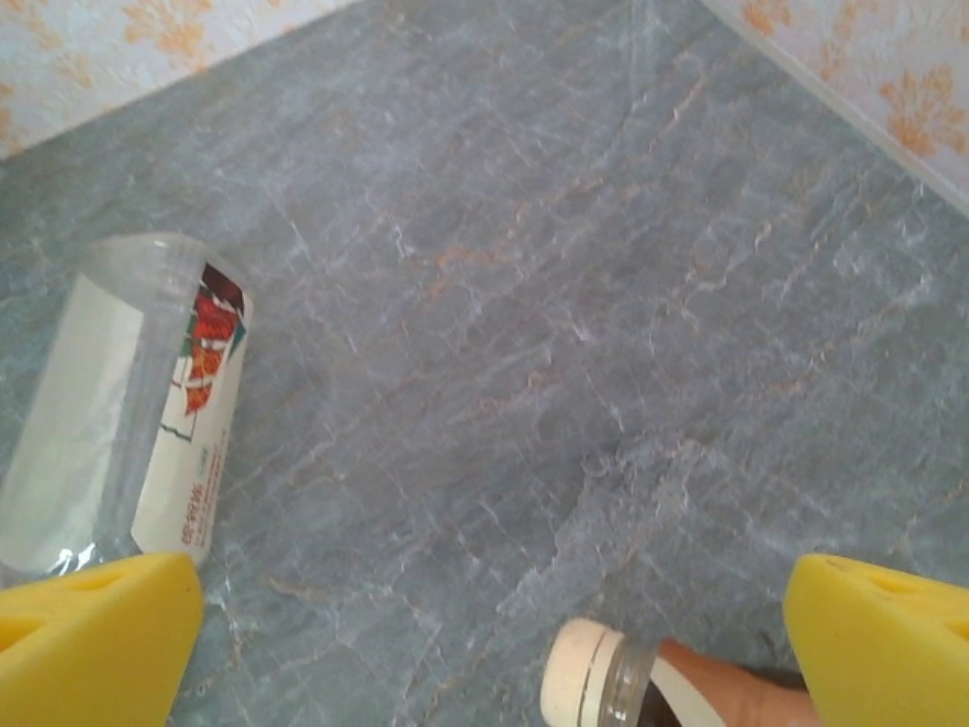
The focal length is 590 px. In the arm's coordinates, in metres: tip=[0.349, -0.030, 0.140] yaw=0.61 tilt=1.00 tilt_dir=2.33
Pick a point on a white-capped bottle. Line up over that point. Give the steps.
White-capped bottle: pixel (603, 685)
Where the gripper would land: (564, 638)
Error right in the picture ≈ 0.010 m
Error up in the picture ≈ -0.013 m
Picture right, in the arm's axes = (cos(yaw), sin(yaw)) = (cos(0.61), sin(0.61)) = (0.820, 0.573)
Picture up, in the arm's axes = (-sin(yaw), cos(yaw)) = (-0.573, 0.820)
Move = error right × picture right + error up × picture up = 0.010 × (0.820, 0.573) + (-0.013) × (-0.573, 0.820) = (0.016, -0.005) m
Goal = tip + move = (0.349, -0.030) + (0.016, -0.005) = (0.365, -0.035) m
Distance to move = √(0.016² + (-0.005)²) = 0.017 m
Lined up before the move (within 0.02 m)? 0.017 < 0.02, so yes
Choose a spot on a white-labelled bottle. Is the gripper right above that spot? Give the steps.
White-labelled bottle: pixel (121, 408)
Where the gripper would land: (564, 638)
Error right in the picture ≈ -0.149 m
Error up in the picture ≈ 0.073 m
Picture right, in the arm's axes = (cos(yaw), sin(yaw)) = (cos(0.61), sin(0.61)) = (0.820, 0.573)
Picture up, in the arm's axes = (-sin(yaw), cos(yaw)) = (-0.573, 0.820)
Move = error right × picture right + error up × picture up = -0.149 × (0.820, 0.573) + 0.073 × (-0.573, 0.820) = (-0.164, -0.026) m
Goal = tip + move = (0.349, -0.030) + (-0.164, -0.026) = (0.185, -0.056) m
Distance to move = √((-0.164)² + (-0.026)²) = 0.166 m
Lined up (within 0.02 m)? 0.166 ≥ 0.02, so no
